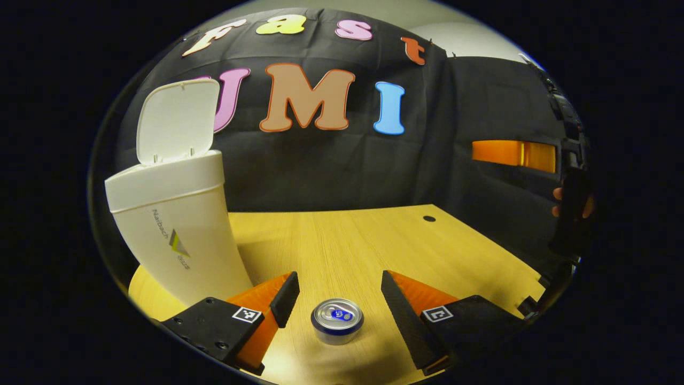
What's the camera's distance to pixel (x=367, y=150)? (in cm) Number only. 62.2
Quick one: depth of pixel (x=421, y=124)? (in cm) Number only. 61.1
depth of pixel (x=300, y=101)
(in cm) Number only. 48.1
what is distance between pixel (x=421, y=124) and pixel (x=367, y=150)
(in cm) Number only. 28.8
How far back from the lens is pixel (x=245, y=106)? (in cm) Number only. 43.1
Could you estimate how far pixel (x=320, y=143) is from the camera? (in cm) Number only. 57.1
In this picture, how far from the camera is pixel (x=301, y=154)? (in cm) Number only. 57.1
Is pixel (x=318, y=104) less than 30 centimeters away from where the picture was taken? Nope.
